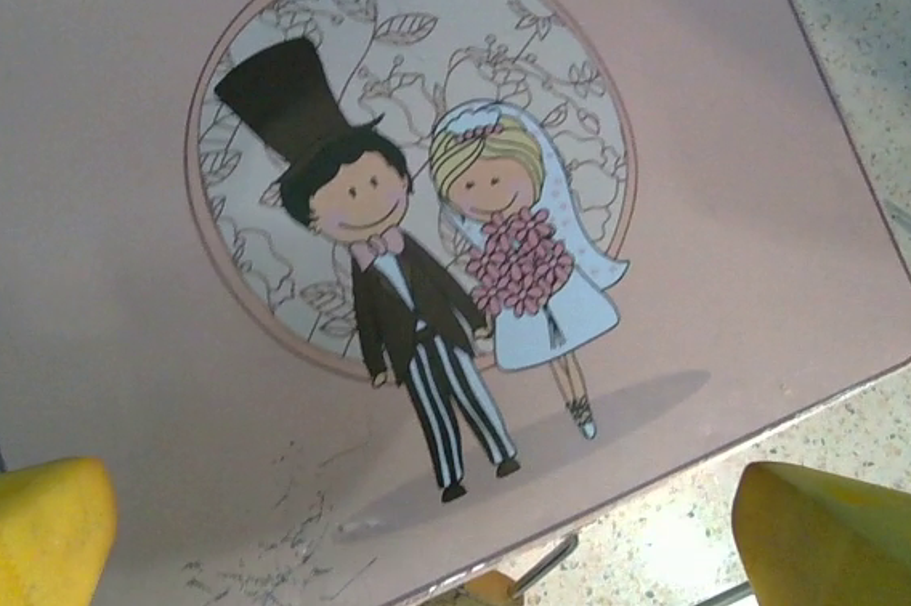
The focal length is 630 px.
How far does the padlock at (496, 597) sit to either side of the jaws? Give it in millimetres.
26 millimetres right to line up with the padlock at (496, 597).
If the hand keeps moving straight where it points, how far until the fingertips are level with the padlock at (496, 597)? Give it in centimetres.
About 7.0 centimetres.
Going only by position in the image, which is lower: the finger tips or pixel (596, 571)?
In the image, pixel (596, 571) appears lower than the finger tips.
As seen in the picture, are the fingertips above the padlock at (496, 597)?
Yes.
